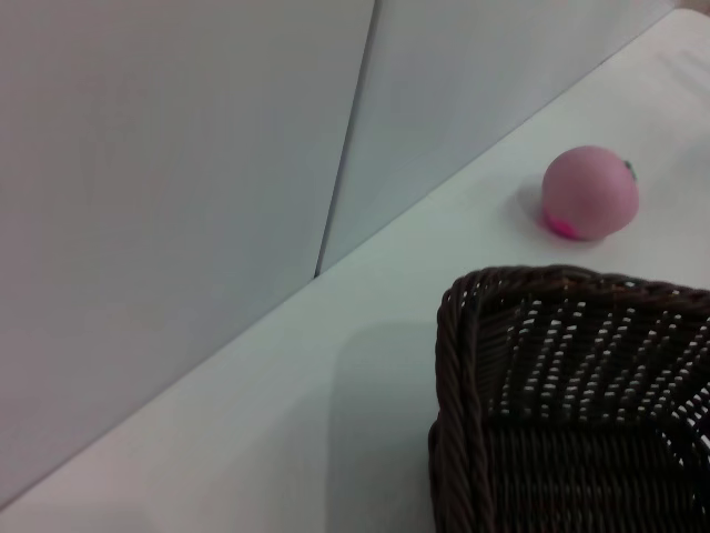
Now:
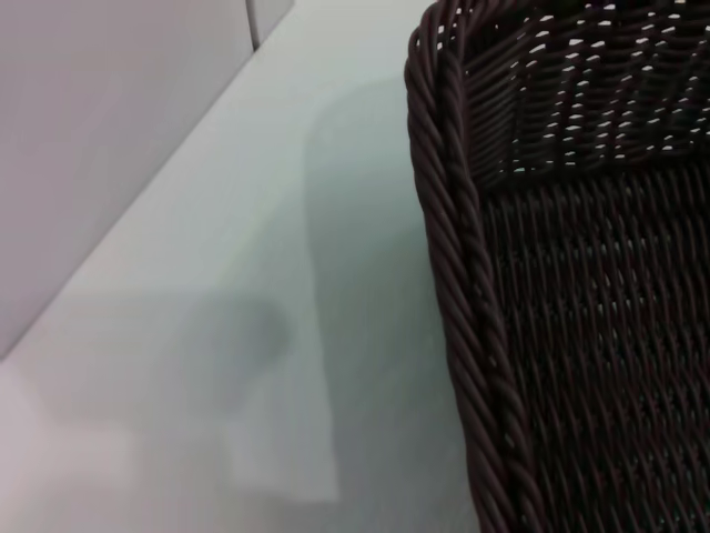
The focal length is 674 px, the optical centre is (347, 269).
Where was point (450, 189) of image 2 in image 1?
[461, 399]
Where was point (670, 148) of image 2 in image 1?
[622, 419]
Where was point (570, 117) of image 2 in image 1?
[548, 377]
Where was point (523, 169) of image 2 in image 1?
[508, 411]
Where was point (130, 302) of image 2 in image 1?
[174, 450]
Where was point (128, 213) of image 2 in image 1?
[190, 378]
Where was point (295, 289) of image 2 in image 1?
[311, 467]
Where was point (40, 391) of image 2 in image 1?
[81, 509]
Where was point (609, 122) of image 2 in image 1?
[576, 387]
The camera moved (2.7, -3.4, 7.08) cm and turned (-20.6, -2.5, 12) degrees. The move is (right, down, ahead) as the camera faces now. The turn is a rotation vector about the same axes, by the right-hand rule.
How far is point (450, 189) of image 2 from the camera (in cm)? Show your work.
In image 1: (461, 399)
Lens distortion: small
With the camera's turn undone = (461, 399) rotated by (20.6, 2.5, -12) degrees = (491, 126)
Parallax in y = 126 - 189 = -63 px
Pixels from centre = 126 - 269 = -143 px
Depth = (focal length * move down - pixels from centre * move ahead) / parallax = (674 * (-3.4) - (-143) * 7.08) / (-63) = (-2291.6 - (-1012.44)) / (-63) = -1279.16 / (-63) = 20.3 cm
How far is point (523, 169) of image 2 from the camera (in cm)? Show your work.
In image 1: (508, 411)
Lens distortion: small
With the camera's turn undone = (508, 411) rotated by (20.6, 2.5, -12) degrees = (540, 127)
Parallax in y = 127 - 169 = -42 px
Pixels from centre = 127 - 269 = -142 px
Depth = (focal length * move down - pixels from centre * move ahead) / parallax = (674 * (-3.4) - (-142) * 7.08) / (-42) = (-2291.6 - (-1005.36)) / (-42) = -1286.24 / (-42) = 30.6 cm
